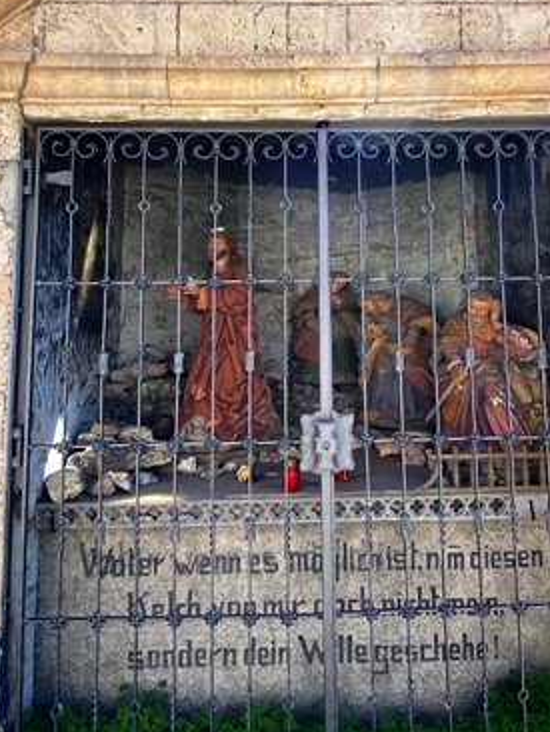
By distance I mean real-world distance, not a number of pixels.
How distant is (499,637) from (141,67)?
319cm

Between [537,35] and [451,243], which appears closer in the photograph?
[537,35]

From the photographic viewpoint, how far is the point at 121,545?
3590 millimetres

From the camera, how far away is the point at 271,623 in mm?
3614

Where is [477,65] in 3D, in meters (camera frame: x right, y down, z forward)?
(0.91, -1.35, 3.00)

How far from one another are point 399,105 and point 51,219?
184cm

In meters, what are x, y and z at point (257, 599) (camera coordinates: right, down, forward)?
(-0.08, 1.09, 3.59)

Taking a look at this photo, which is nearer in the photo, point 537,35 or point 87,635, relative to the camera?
point 537,35

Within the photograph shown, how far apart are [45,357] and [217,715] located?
1.88 metres

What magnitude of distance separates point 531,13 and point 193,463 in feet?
9.49

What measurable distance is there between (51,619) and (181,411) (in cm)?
150

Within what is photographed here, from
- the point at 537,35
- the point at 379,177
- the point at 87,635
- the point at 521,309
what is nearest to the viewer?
the point at 537,35

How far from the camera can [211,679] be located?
343cm

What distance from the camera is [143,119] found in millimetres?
3153

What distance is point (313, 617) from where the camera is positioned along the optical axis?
11.3 feet

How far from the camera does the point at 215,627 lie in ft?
11.5

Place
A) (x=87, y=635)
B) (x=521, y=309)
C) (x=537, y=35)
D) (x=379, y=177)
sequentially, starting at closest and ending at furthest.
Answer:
1. (x=537, y=35)
2. (x=87, y=635)
3. (x=521, y=309)
4. (x=379, y=177)

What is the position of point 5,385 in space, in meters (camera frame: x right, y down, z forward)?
(-1.16, 0.07, 3.13)

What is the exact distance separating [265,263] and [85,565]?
9.36 feet

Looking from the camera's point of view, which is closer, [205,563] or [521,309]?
[205,563]

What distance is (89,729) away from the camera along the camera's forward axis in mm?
3471

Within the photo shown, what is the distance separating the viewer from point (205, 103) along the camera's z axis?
309cm

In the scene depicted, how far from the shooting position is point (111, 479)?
3752mm
